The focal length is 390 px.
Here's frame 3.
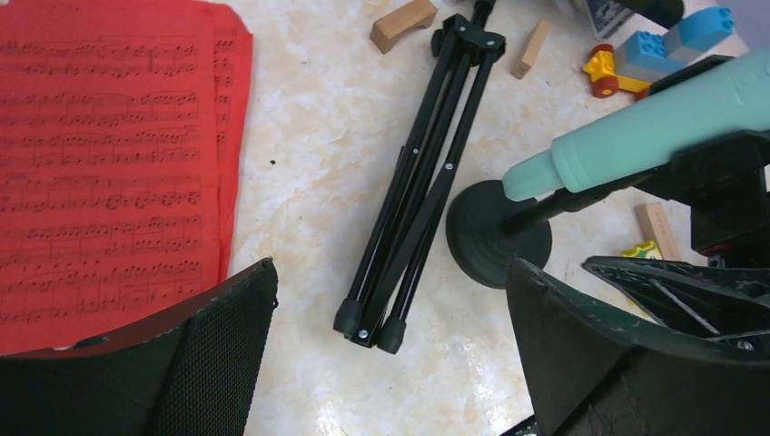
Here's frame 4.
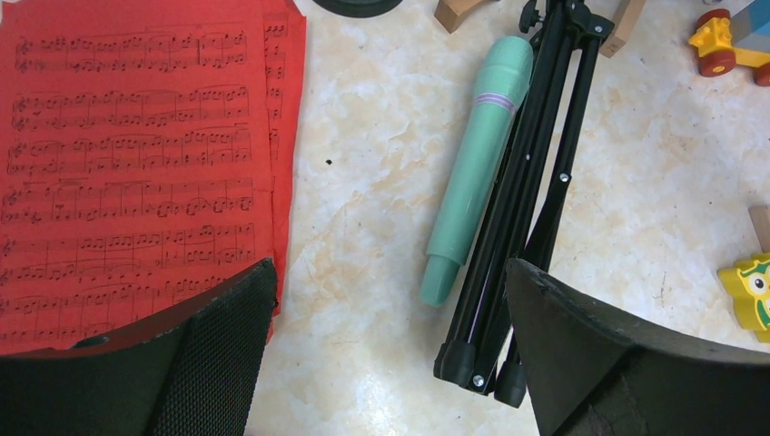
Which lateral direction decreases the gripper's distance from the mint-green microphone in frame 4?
Right
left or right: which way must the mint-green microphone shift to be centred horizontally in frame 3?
Left
